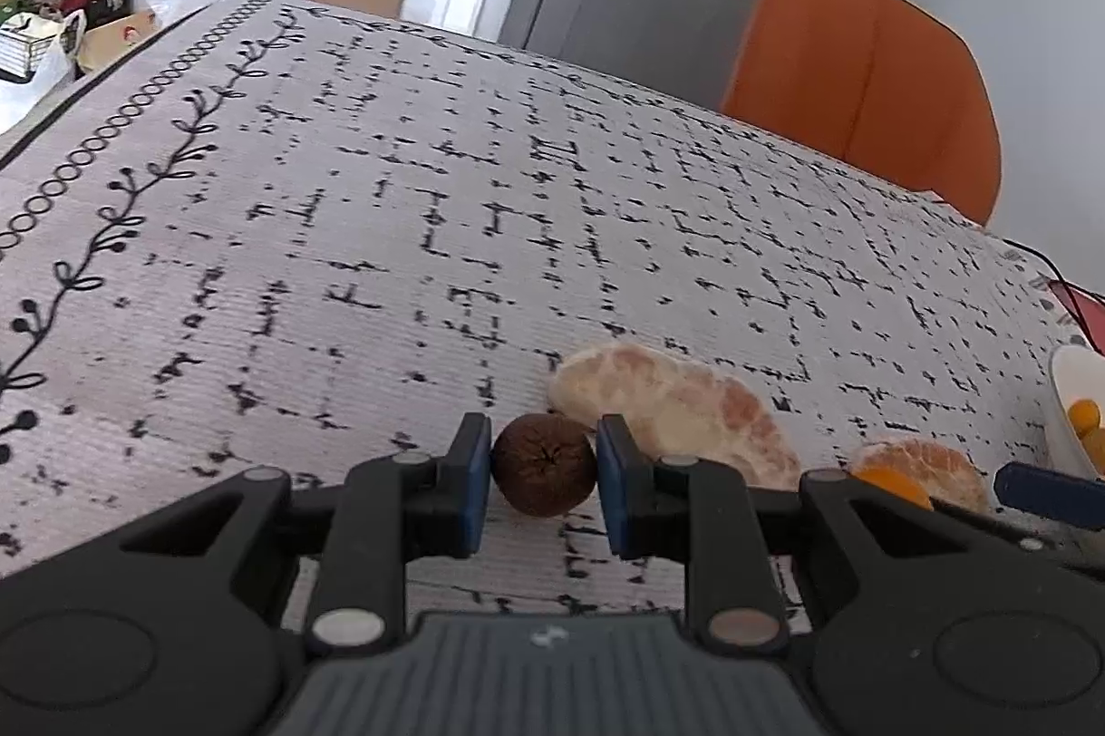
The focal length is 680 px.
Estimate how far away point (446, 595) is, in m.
0.140
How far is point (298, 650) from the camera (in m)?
0.056
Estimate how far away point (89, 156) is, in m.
0.209
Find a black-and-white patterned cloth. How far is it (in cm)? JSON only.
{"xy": [299, 236], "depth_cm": 21.7}
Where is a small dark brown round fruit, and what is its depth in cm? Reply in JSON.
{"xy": [546, 469], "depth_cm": 13.0}
